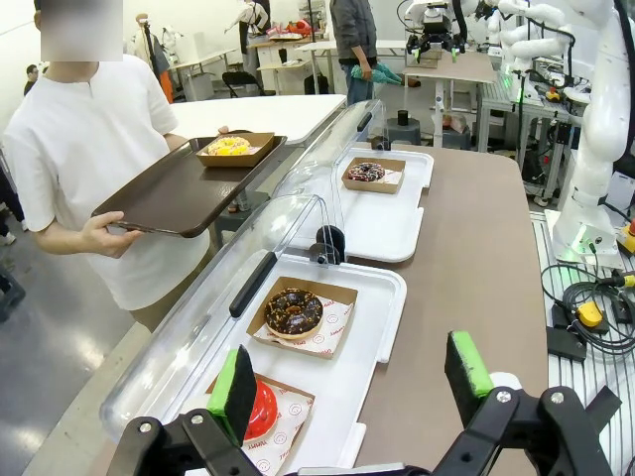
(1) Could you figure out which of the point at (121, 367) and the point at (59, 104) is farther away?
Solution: point at (121, 367)
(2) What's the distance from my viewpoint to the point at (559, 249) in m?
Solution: 0.83
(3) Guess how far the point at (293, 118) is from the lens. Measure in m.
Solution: 1.35
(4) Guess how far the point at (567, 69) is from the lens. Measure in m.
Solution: 1.76
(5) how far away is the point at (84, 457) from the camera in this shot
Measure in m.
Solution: 1.12
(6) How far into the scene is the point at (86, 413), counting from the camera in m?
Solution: 1.30
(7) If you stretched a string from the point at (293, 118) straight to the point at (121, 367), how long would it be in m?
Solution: 1.40
